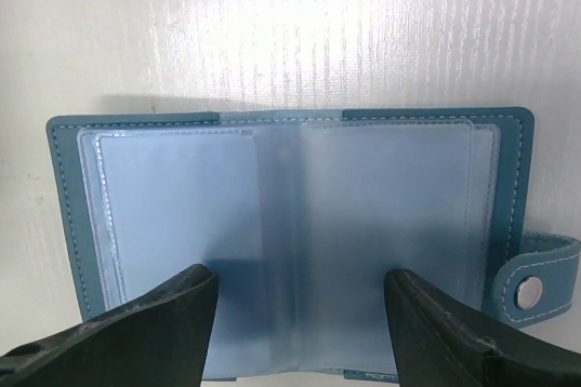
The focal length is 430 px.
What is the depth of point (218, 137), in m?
0.13
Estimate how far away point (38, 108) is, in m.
0.17
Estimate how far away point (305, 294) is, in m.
0.15
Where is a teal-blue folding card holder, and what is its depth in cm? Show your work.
Position in the image: (288, 185)
Edges: (68, 250), (567, 242)
Apparent size = sqrt((567 - 68)^2 + (250 - 242)^2) = 499 px
True size ≈ 16.9 cm
Depth = focal length * true size / apparent size = 430 * 16.9 / 499 = 14.6 cm
